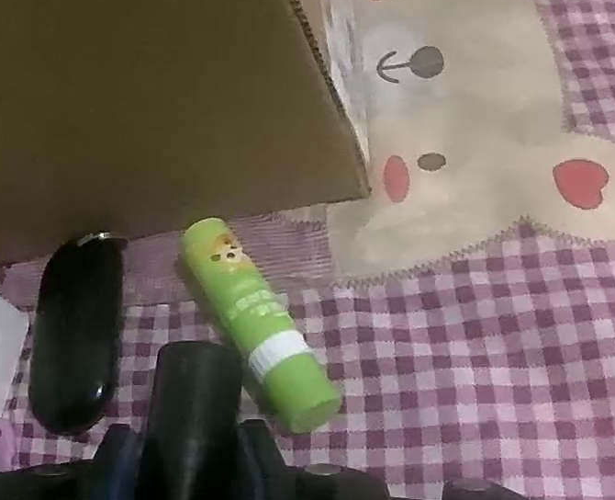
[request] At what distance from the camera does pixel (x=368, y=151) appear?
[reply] Around 20.2 cm
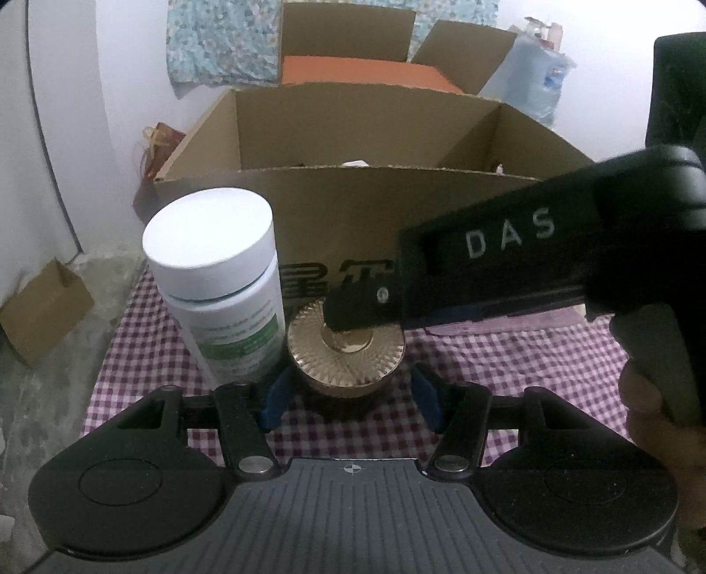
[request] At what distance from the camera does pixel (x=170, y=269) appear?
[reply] Around 9.4 cm
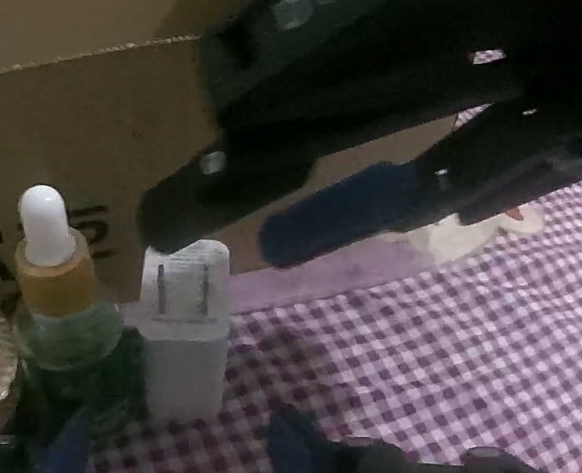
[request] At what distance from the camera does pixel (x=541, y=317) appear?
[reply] Around 24.9 cm
